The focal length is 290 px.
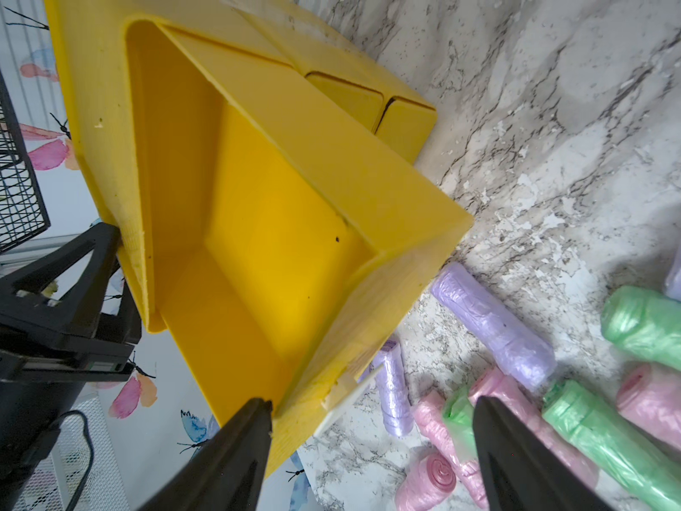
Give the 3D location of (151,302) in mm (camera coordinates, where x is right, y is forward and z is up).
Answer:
(-125, 203, -29)

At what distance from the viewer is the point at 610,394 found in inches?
7.85

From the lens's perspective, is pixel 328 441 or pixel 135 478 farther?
pixel 135 478

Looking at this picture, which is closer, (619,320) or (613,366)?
(619,320)

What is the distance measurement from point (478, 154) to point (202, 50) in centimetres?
21.2

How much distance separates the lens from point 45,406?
198 mm

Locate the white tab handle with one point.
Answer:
(346, 398)

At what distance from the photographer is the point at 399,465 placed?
0.396m

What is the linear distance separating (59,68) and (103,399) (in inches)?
22.52

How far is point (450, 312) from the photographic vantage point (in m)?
0.287

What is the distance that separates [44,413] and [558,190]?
37.4 centimetres

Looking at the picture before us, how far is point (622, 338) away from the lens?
0.163 m

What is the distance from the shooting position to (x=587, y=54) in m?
0.173

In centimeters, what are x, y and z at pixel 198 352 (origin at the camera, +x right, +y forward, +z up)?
(-10.1, 21.8, -6.5)

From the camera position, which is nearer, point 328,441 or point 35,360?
point 35,360

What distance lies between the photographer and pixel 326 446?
531 mm

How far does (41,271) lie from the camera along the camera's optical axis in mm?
204

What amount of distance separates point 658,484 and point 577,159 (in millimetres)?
204
